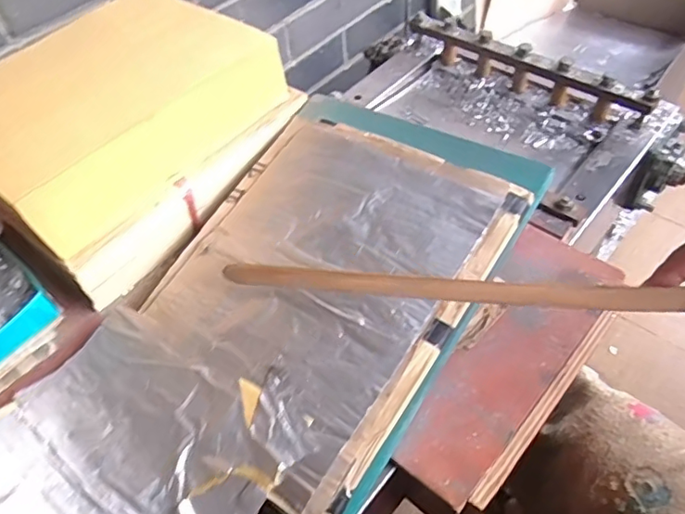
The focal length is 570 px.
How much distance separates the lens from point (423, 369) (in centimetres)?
37.1

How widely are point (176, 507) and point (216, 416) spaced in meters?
0.060

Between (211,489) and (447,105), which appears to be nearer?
(211,489)

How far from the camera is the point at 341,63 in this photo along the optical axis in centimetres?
95.7

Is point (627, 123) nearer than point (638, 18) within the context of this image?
Yes

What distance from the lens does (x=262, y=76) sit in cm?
50.6

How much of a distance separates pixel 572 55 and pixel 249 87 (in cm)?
49.2

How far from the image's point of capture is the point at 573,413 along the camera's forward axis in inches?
20.75

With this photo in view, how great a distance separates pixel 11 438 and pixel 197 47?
1.095 ft

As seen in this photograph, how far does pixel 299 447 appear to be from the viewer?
362 mm

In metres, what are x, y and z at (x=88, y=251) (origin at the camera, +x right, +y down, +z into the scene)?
(-0.197, -0.004, 0.444)

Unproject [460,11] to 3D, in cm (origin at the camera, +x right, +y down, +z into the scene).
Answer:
(22.1, -46.0, 106.5)

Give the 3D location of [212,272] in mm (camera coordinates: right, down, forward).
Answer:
(-102, 12, 450)

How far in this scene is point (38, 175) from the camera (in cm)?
40.7

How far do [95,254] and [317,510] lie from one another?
0.259m

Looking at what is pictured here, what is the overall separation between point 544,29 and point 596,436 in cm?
56.4

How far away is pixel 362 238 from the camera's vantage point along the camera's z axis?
43.1cm

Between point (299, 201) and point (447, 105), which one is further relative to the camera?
point (447, 105)

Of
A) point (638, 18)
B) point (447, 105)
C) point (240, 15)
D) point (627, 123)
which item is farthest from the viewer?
point (638, 18)

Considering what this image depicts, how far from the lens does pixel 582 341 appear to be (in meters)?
0.418

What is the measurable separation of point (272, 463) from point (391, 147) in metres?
0.260

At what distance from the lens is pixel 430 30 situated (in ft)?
2.210

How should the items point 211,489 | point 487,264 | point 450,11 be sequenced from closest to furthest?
point 211,489 < point 487,264 < point 450,11
